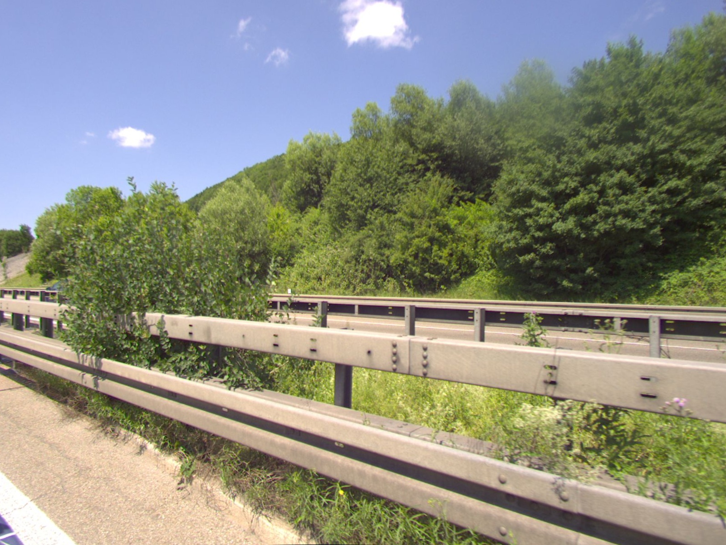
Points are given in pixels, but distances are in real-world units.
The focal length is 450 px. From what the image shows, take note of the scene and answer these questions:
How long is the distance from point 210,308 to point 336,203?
3141 centimetres

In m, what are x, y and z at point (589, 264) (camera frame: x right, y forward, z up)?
(9.89, 20.75, 0.36)

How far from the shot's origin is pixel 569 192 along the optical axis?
20836 millimetres

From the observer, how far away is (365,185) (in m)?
32.7

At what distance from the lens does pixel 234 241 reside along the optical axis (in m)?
4.03

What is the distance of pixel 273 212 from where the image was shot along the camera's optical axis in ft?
125

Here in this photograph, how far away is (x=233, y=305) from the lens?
3.94 m

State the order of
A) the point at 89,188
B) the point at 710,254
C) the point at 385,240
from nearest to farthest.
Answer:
1. the point at 710,254
2. the point at 385,240
3. the point at 89,188

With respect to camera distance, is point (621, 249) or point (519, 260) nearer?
point (519, 260)

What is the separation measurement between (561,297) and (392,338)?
13.3 metres

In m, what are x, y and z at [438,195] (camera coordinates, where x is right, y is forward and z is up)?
(4.31, 26.79, 4.34)

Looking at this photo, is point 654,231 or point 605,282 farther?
point 605,282

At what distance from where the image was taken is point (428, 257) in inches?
1027

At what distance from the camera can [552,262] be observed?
21.1 meters

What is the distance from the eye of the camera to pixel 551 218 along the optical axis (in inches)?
807

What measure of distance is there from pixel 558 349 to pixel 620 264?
42.9 feet

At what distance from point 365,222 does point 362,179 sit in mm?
3643

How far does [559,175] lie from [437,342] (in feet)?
43.7

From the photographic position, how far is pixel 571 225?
19.7 m

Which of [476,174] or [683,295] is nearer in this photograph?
[683,295]

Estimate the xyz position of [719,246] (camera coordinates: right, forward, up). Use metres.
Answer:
(14.88, 20.18, 1.06)

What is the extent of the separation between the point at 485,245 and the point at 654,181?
25.3ft

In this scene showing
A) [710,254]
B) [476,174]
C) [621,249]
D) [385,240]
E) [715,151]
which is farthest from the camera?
[476,174]
